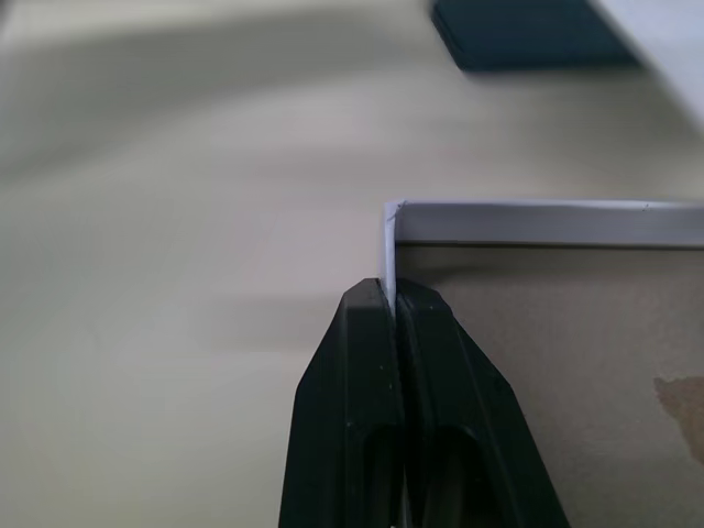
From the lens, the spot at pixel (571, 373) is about 0.10 m away.
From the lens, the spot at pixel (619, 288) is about 0.11 m away.
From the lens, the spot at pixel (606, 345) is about 0.10 m away.
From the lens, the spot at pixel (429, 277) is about 0.11 m away.
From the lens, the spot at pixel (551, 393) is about 0.10 m away.
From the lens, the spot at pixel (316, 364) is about 0.07 m away.
